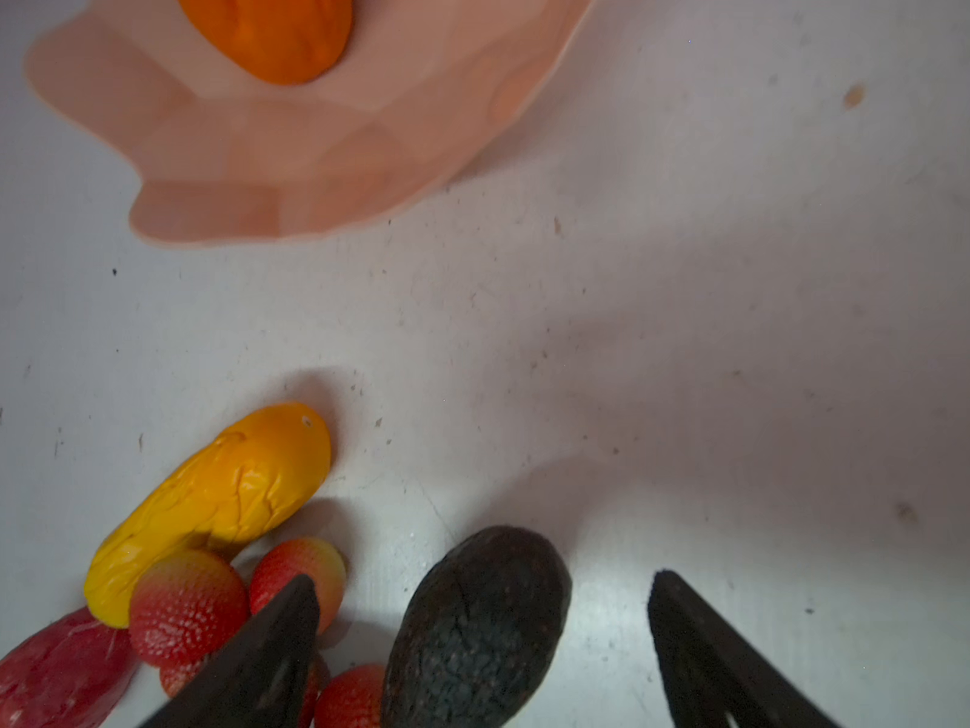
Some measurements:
For a person facing the camera, which one is on their left, the small orange at column 284, row 39 or the dark avocado at column 474, row 648? the dark avocado
An instruction says 'move ___ from the small orange at column 284, row 39 to reach the dark avocado at column 474, row 648' in the camera's view. Which word would make it wrong, right or left? left
